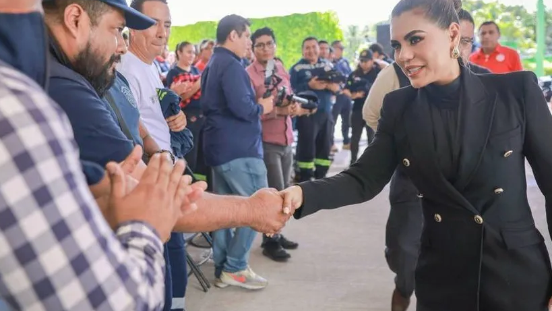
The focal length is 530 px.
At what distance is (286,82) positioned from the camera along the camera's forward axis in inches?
215

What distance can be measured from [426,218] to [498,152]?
37 centimetres

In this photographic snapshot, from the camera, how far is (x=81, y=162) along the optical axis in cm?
107

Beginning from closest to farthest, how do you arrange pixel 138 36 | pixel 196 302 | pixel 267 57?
pixel 138 36
pixel 196 302
pixel 267 57

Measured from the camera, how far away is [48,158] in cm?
73

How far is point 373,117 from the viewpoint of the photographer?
11.7ft

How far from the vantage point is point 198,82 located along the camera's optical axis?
5.17 metres

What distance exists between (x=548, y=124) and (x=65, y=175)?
169 centimetres

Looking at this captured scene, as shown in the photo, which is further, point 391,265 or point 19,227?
point 391,265

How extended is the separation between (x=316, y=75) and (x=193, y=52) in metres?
1.73

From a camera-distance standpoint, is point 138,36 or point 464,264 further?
point 138,36

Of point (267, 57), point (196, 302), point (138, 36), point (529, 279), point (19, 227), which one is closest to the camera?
point (19, 227)

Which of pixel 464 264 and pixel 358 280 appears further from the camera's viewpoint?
pixel 358 280

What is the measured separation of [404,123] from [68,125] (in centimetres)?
144

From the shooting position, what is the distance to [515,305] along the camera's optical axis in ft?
5.98

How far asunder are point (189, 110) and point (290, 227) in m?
1.62

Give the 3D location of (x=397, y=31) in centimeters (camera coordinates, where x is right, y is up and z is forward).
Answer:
(46, 47, 200)

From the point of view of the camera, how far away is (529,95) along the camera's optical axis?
1.85 metres

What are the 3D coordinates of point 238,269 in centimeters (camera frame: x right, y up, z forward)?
(-29, -88, 416)

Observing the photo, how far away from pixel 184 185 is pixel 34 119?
400 millimetres

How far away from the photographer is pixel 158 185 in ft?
3.34

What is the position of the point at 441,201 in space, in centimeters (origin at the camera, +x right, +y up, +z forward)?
(60, -16, 193)

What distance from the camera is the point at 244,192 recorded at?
13.7ft
